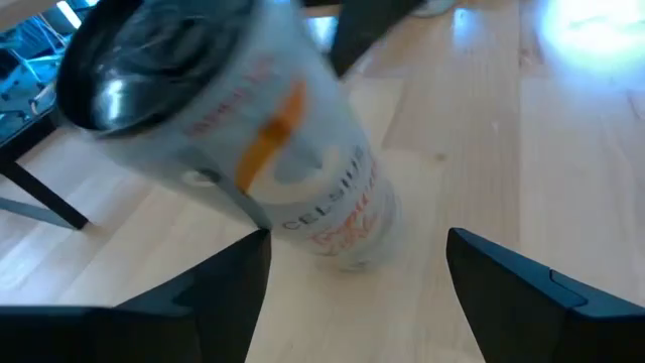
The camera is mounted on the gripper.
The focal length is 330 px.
Q: i need the depth for point (463, 240)
A: ~9.4 cm.
Q: Estimate the camera's range to point (283, 342).
A: ~17.6 cm.
Q: Where along the depth axis is point (471, 259), counting from the camera?
A: ~8.9 cm.
Q: Depth-wise, which is further back, point (55, 278) or point (590, 23)?
A: Point (590, 23).
Q: What's the distance from my viewpoint to point (407, 326)?
A: ~16.7 cm.
Q: What's the depth of point (536, 24) in this frame?
A: ~33.6 cm.
